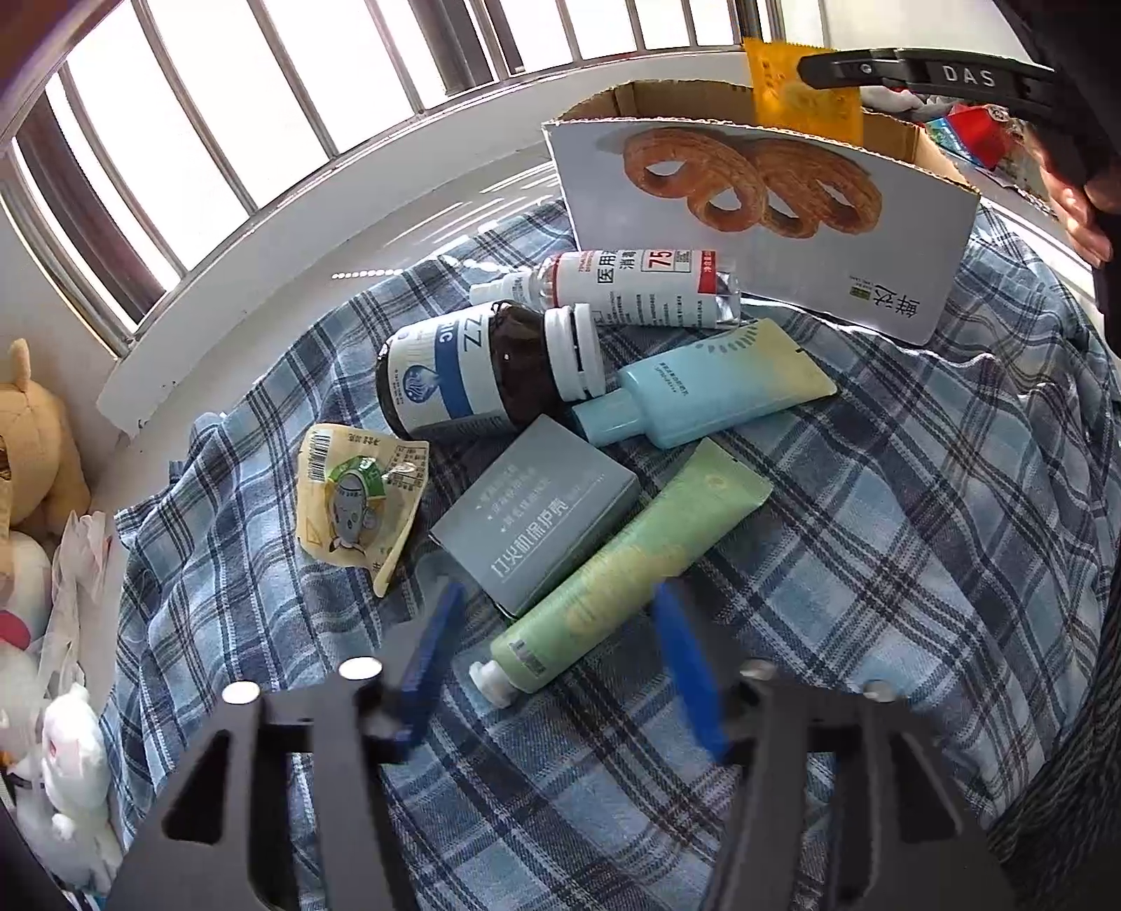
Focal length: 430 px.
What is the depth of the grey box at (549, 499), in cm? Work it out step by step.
True size ≈ 6.1 cm
Edge pixels: (471, 575), (600, 451)
Apparent size = sqrt((600 - 471)^2 + (575 - 451)^2) = 179 px
Depth = focal length * true size / apparent size = 430 * 6.1 / 179 = 14.7 cm
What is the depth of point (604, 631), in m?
0.129
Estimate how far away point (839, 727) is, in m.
0.057
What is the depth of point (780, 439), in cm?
15.4
